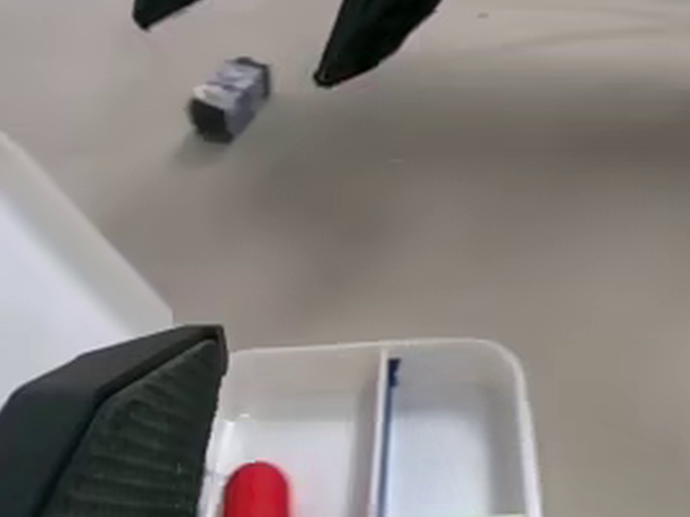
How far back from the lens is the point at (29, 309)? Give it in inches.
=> 9 in
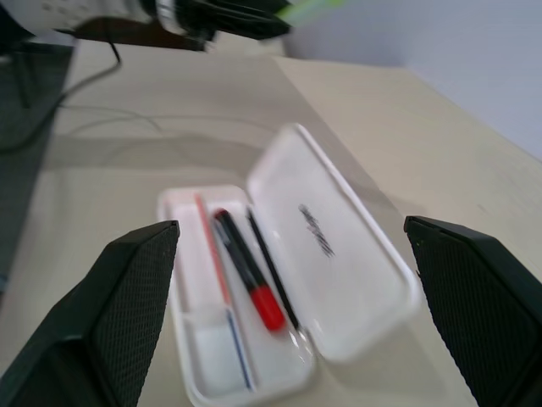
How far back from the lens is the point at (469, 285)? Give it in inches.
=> 3 in
